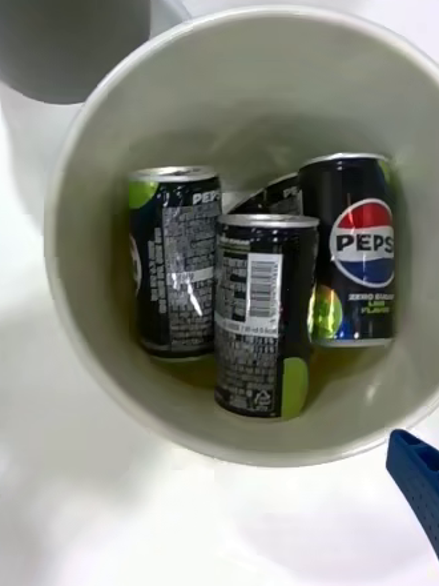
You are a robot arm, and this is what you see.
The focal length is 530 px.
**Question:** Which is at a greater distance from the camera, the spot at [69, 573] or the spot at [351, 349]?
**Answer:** I think the spot at [69, 573].

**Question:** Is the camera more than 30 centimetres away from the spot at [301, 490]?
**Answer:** Yep

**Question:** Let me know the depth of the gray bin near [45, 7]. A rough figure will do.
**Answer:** It's roughly 31 centimetres from the lens.

